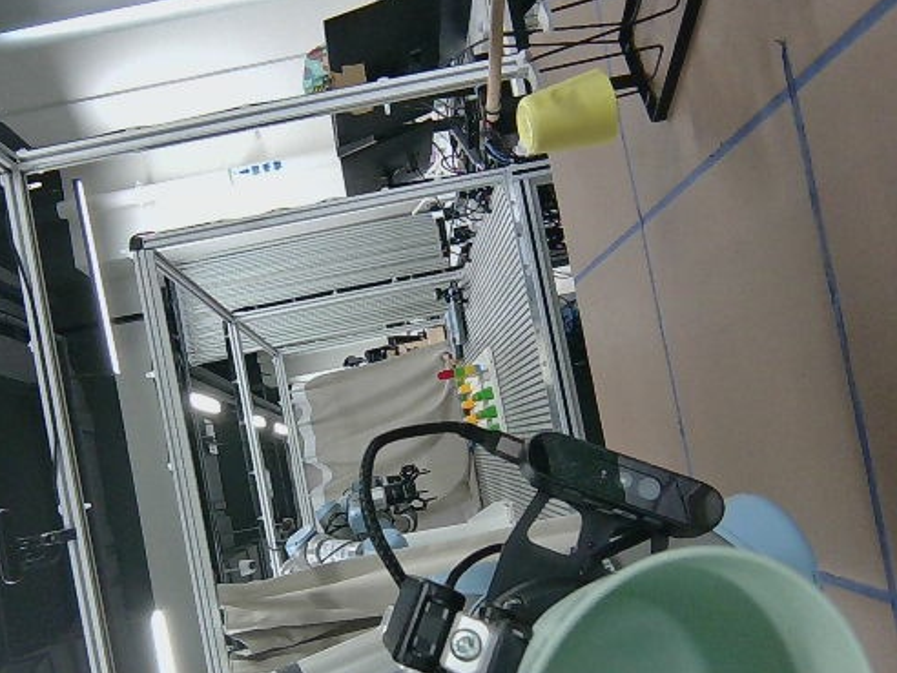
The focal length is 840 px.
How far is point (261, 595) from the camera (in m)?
2.014
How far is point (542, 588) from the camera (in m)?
0.380
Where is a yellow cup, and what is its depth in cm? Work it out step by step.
Position in the image: (569, 113)
Edges: (516, 122), (614, 102)
Size in the image = √((614 − 516)² + (122 − 102)²) = 100 px
True size ≈ 9.7 cm
Distance = focal length × true size / size in the image = 840 × 9.7 / 100 = 81.5 cm
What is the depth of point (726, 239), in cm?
81.7
